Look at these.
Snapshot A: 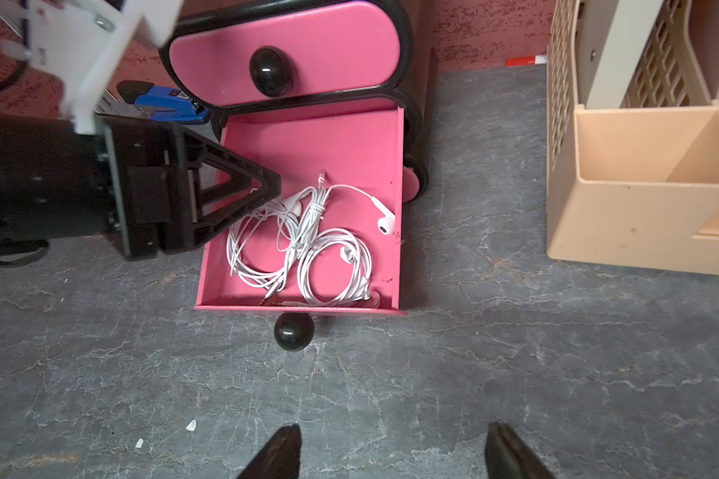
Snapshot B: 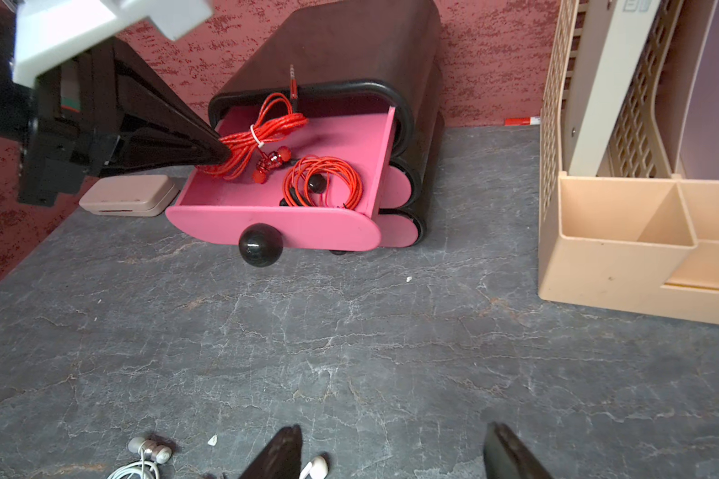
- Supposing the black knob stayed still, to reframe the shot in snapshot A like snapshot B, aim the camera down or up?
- Up.
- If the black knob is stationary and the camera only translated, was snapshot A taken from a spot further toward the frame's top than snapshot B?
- No.
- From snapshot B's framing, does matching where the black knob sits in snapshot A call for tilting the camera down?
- Yes.
